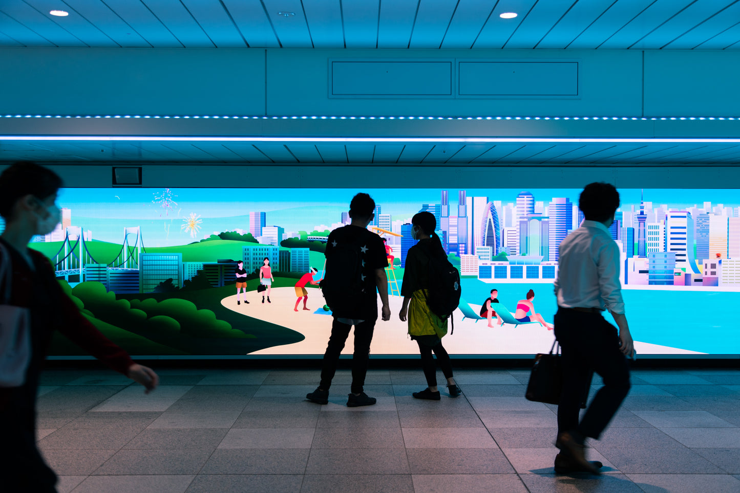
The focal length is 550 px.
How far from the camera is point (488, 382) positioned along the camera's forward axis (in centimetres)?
588

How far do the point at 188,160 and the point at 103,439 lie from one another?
3261 millimetres

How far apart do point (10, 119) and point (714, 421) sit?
651 cm

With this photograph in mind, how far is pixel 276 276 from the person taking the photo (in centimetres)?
648

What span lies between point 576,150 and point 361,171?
7.81 ft

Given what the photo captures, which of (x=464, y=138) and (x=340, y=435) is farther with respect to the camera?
(x=464, y=138)

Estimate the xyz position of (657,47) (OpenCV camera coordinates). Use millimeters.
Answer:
(2622, -1820, 5055)

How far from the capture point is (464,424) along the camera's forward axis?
4.42 meters

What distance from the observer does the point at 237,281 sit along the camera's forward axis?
6.45m

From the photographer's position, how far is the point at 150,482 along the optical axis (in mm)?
3262

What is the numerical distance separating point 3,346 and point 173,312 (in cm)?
495

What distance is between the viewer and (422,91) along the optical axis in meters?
5.10

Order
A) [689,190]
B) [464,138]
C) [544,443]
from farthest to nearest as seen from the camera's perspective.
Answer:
[689,190], [464,138], [544,443]

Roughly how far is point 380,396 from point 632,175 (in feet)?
12.7

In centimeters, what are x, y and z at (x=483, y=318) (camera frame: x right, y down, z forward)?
(132, 84, 643)

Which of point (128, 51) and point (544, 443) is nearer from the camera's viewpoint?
point (544, 443)

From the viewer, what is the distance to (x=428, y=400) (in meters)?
5.14

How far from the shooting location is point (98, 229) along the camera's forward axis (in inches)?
254

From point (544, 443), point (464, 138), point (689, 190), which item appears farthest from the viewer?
point (689, 190)

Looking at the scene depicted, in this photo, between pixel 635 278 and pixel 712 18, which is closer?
pixel 712 18

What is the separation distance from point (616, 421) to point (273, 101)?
4.04m

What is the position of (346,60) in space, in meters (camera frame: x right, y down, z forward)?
(-0.21, -1.72, 5.12)

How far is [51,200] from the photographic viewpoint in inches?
73.3
